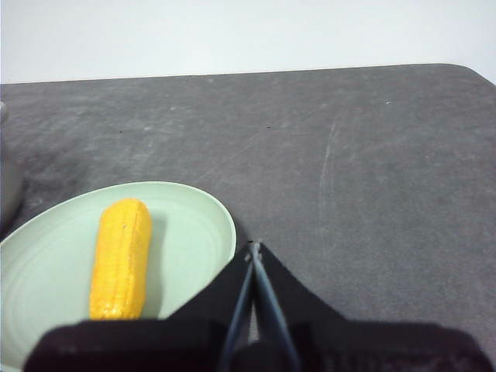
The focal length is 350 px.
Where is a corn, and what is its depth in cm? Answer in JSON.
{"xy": [120, 260], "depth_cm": 25.3}
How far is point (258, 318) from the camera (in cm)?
11.2
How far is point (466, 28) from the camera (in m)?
0.680
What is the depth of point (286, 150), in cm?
45.7
